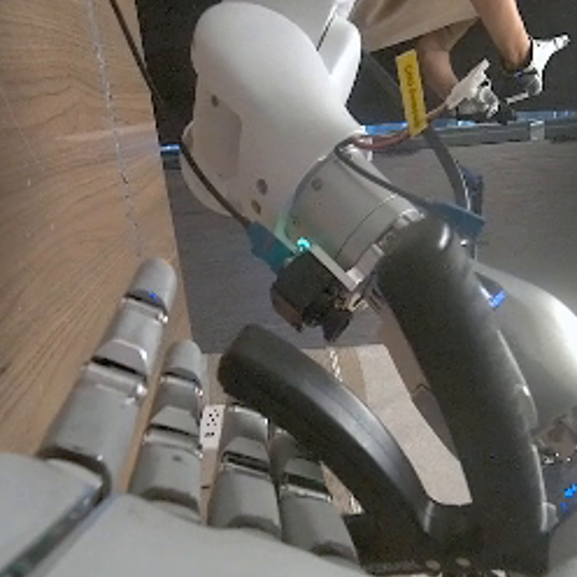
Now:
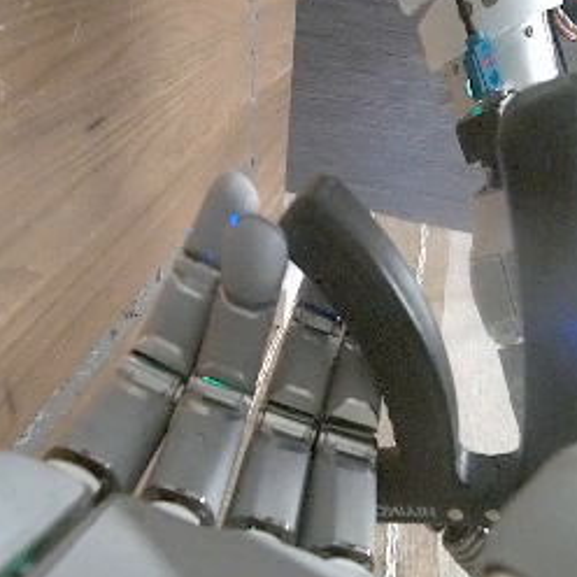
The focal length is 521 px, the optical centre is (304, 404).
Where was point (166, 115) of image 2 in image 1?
[68, 337]
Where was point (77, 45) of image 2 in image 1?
out of view
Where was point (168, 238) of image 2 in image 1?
hidden
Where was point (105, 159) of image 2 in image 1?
[16, 400]
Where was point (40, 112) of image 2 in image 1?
out of view
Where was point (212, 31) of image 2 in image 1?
[98, 252]
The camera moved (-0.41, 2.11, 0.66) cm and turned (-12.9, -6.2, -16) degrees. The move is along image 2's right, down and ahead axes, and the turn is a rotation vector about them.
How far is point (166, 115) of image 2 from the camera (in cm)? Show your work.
Same point in image 1: (68, 337)
Lens distortion: small, but non-square pixels can throw off triangulation
Depth ≈ 41.3 cm
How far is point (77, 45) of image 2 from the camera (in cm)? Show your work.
Same point in image 1: out of view, so can't triangulate
Depth ≈ 29.0 cm
